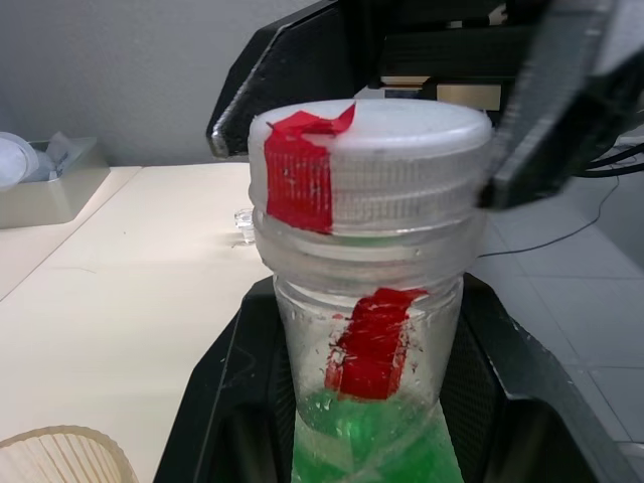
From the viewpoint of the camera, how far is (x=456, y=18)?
0.095m

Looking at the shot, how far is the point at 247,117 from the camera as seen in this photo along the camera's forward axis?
0.069m

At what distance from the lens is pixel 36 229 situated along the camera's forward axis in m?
0.438

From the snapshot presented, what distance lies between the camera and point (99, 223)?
45.2 centimetres

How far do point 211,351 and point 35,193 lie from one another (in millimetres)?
475

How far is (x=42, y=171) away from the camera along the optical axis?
1.478 feet

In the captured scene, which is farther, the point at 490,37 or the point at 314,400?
the point at 490,37

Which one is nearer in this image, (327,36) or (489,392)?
(489,392)

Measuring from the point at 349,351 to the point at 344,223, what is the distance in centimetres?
2.1

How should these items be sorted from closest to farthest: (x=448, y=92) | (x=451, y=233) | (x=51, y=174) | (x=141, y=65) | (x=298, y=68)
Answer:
(x=451, y=233) < (x=298, y=68) < (x=448, y=92) < (x=51, y=174) < (x=141, y=65)

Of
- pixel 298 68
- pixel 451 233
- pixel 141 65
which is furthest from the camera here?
pixel 141 65

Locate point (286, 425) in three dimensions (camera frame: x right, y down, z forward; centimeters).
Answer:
(-0.6, 2.9, 6.2)

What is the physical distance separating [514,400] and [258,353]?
3.7 cm

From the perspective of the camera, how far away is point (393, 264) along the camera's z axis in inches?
2.12

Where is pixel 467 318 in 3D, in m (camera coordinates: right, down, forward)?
(0.024, 0.013, 0.064)

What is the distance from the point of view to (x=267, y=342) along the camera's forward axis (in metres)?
0.063

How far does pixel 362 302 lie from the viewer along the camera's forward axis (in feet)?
0.186

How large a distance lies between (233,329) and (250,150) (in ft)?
0.096

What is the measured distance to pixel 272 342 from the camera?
63 millimetres

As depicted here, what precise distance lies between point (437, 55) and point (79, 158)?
544 millimetres

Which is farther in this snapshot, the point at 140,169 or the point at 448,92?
the point at 140,169

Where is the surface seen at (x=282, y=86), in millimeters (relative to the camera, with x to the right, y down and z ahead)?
(-8, -30, 76)
